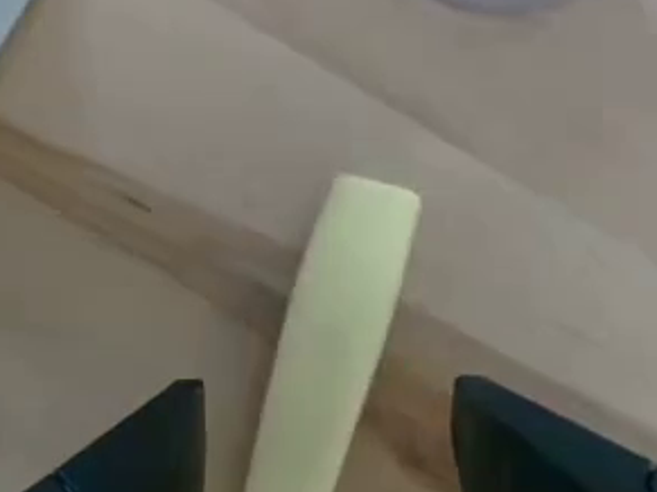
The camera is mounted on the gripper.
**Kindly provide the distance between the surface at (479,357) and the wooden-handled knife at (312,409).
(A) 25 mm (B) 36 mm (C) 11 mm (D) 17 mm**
(B)

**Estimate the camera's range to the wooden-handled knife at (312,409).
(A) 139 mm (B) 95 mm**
(A)

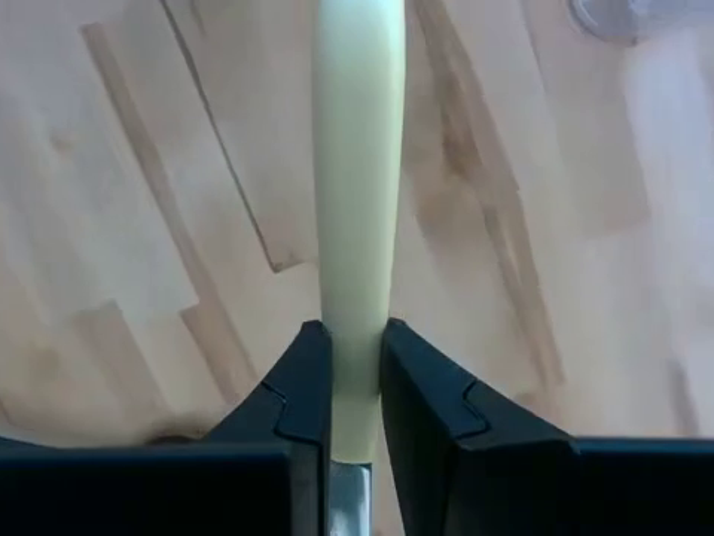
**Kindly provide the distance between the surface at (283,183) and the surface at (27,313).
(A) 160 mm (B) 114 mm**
(A)

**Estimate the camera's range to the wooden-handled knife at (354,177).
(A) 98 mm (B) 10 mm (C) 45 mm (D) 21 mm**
(A)

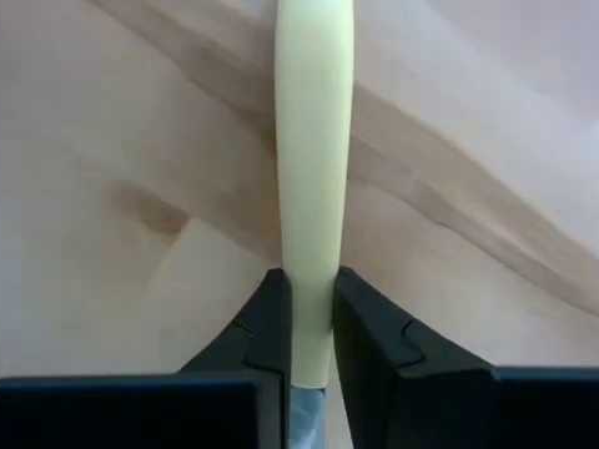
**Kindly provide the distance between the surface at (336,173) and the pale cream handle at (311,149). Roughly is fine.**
9 mm

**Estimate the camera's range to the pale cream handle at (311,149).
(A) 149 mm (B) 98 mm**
(B)

